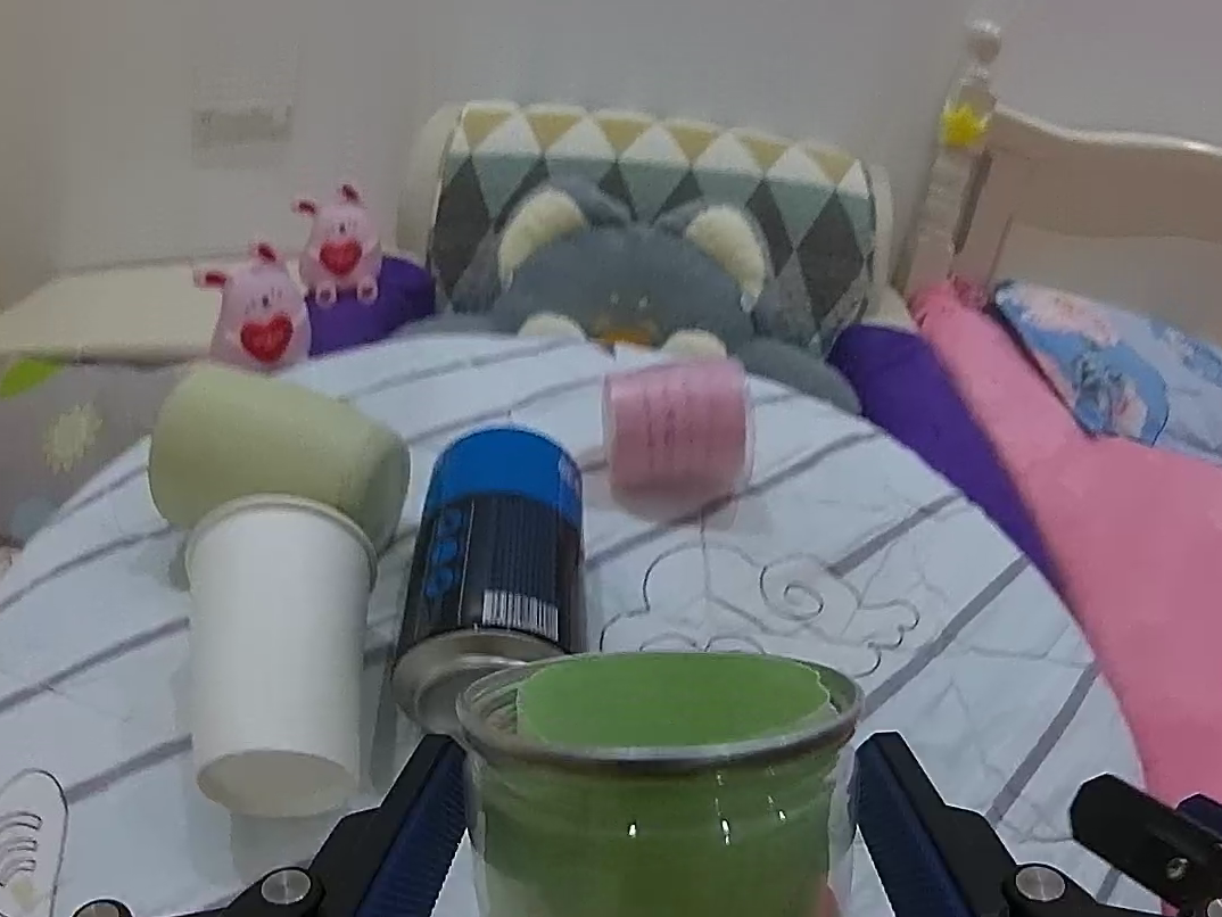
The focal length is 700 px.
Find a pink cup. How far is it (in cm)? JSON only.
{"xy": [679, 422], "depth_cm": 32.3}
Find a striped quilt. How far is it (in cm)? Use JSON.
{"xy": [901, 680], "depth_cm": 27.9}
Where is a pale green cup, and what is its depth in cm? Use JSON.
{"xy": [275, 462], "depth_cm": 24.4}
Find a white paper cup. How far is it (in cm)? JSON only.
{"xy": [275, 658], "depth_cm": 18.0}
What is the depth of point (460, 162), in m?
0.898
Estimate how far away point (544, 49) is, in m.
0.909
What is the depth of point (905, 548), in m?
0.345
